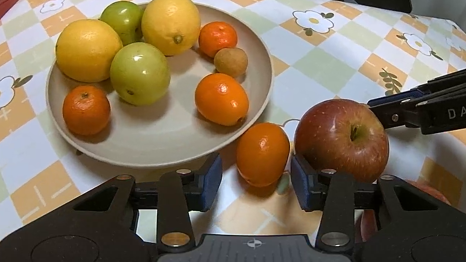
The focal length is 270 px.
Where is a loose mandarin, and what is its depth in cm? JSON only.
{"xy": [263, 153], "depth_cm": 15.6}
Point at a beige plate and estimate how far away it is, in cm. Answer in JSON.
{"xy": [256, 53], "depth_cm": 25.1}
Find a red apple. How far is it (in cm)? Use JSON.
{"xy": [339, 136], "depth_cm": 15.7}
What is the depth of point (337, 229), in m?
0.064
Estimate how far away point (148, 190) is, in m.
0.093
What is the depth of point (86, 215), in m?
0.062
